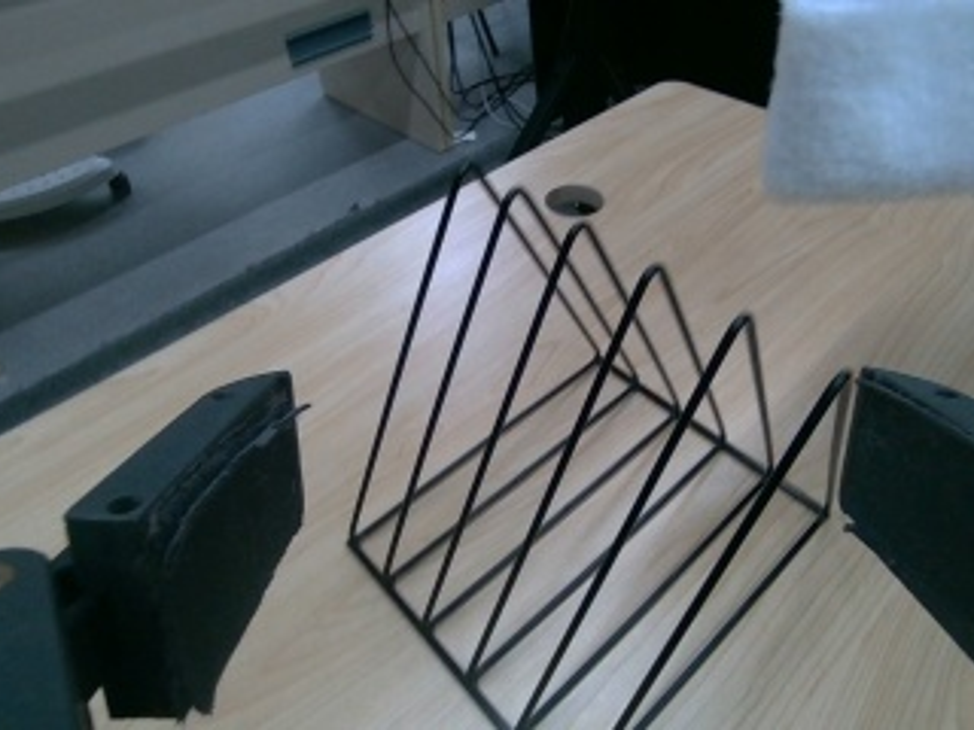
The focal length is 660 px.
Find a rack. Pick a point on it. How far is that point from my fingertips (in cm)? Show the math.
Where the fingertips would meet: at (556, 409), depth ≈ 11.4 cm
Rack: at (540, 591), depth ≈ 32.0 cm
Forward = object depth - fingertip depth = 32.0 - 11.4 = 20.6 cm
Right of the fingertips ≈ 1.0 cm
Down from the fingertips ≈ 10.2 cm
Distance = √(forward² + right² + down²) = √(20.6² + 1.0² + 10.2²) = 23.0 cm
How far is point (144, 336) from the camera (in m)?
1.325
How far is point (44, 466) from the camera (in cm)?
38.2
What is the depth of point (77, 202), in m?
1.677
